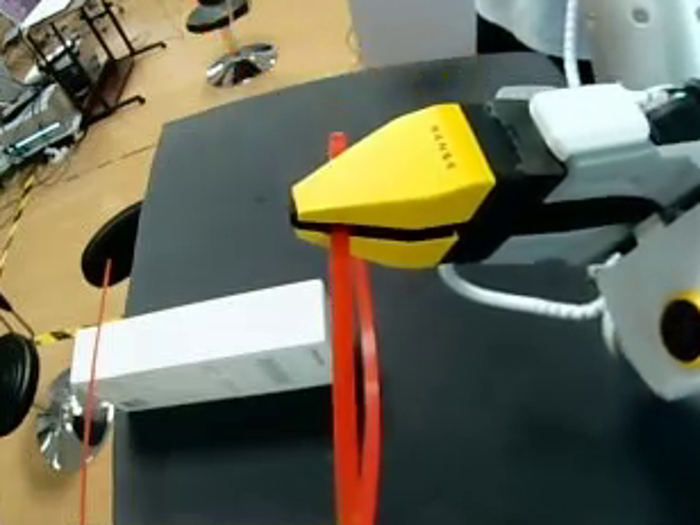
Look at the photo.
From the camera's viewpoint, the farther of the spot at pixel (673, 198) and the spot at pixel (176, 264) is the spot at pixel (176, 264).
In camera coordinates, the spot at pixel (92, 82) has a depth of 2357 mm.
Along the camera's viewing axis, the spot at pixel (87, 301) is 1696 mm out.
